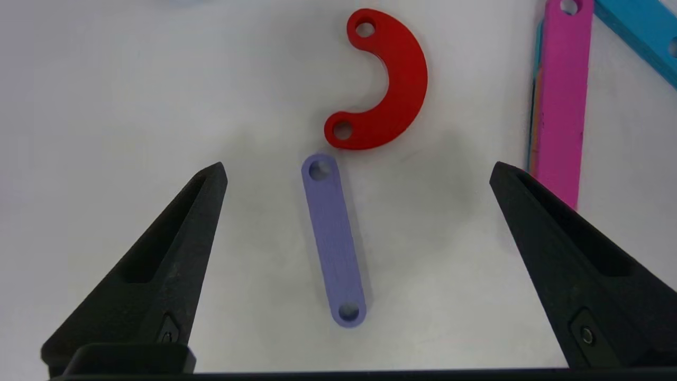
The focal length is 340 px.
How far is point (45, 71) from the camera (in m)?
0.183
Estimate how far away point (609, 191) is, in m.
0.166
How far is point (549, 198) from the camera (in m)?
0.097
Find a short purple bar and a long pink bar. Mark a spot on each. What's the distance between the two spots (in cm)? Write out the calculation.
Short purple bar: pixel (333, 243), depth ~ 16.8 cm
Long pink bar: pixel (558, 100), depth ~ 15.7 cm
Difference across the image ~ 12.4 cm
Depth difference = 16.8 - 15.7 = 1.1 cm
Straight-line distance = sqrt(difference across the image**2 + depth difference**2) = sqrt(12.4**2 + 1.1**2) = 12.4 cm
